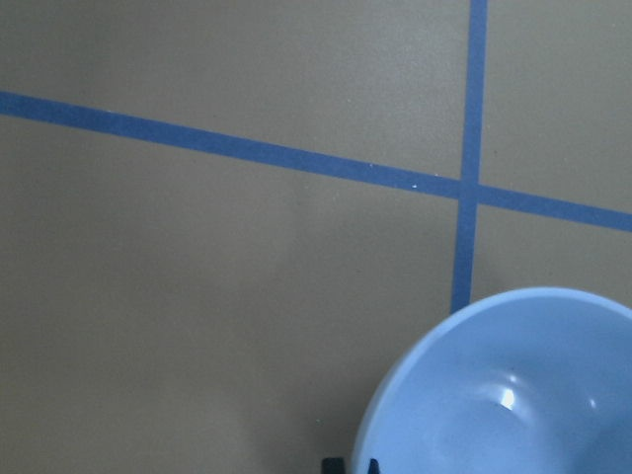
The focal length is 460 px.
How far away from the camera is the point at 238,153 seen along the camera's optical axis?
0.208 meters

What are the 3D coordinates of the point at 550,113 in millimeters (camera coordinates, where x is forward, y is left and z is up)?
(243, -125, 67)

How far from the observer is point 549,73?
0.246 metres

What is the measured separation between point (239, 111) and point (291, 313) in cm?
9.6

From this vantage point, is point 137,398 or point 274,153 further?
point 274,153

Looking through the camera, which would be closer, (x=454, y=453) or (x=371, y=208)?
(x=454, y=453)

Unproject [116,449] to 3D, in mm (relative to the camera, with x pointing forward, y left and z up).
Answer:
(182, 80, -84)

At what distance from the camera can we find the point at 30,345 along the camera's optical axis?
0.182m

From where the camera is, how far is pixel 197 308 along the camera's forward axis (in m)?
0.196

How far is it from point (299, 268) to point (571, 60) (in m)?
0.189

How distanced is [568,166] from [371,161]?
10.8cm

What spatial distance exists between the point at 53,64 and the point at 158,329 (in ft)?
0.404

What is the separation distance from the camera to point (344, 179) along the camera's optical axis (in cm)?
21.7

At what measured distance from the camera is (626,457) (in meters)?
0.179

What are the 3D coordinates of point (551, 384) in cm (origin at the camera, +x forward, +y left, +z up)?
(19.1, -9.8, -6.1)

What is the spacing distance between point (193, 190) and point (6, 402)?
0.364ft

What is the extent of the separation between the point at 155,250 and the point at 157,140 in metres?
0.049

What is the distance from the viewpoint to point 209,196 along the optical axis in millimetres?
203

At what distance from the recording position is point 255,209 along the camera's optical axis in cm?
20.7

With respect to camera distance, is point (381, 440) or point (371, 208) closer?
point (381, 440)

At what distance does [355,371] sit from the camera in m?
0.205
